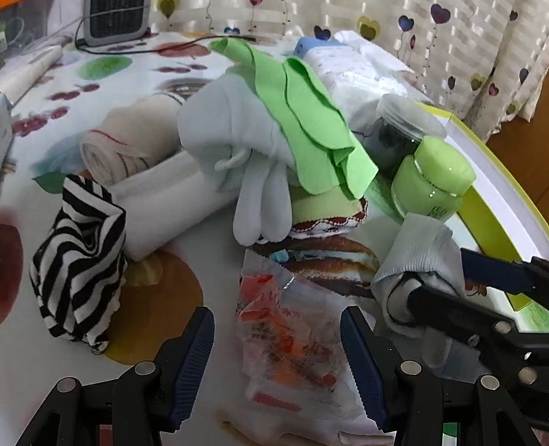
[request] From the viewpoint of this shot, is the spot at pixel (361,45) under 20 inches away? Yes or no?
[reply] yes
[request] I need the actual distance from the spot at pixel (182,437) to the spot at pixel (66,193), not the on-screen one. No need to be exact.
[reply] ~5 inches
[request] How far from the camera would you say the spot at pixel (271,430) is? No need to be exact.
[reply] ~4 inches
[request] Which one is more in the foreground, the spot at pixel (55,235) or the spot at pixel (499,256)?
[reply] the spot at pixel (55,235)
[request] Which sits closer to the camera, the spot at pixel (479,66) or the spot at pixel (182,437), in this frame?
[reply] the spot at pixel (182,437)
